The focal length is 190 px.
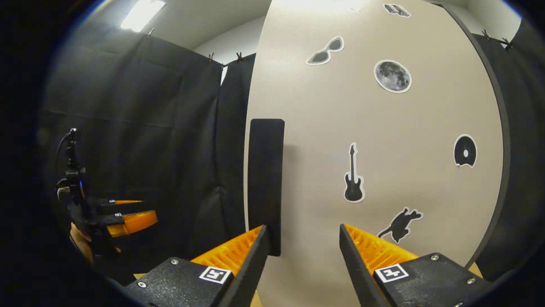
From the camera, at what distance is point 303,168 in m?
0.179

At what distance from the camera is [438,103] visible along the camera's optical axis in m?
0.118

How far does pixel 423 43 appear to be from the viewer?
11.7cm

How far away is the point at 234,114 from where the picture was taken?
0.835 metres

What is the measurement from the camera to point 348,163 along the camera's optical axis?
6.32 inches

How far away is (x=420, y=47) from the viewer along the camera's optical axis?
0.121 meters

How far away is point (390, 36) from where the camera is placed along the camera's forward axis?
0.450 ft

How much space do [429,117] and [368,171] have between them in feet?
0.299

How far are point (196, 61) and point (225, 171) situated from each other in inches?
27.82

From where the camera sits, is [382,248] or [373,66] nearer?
[382,248]

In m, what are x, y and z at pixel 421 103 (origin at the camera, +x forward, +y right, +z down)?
(0.127, 0.146, -0.056)

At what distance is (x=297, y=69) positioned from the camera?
0.186 m

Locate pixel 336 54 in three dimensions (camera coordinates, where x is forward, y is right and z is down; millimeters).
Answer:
(167, 69, -129)

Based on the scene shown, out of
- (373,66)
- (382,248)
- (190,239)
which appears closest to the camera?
(382,248)

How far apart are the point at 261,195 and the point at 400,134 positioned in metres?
0.147

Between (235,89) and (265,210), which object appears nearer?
(265,210)

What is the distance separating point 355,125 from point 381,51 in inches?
4.26

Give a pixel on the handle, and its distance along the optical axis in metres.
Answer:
(266,180), 0.159 metres

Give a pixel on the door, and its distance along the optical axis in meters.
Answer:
(391,163), 0.142 meters
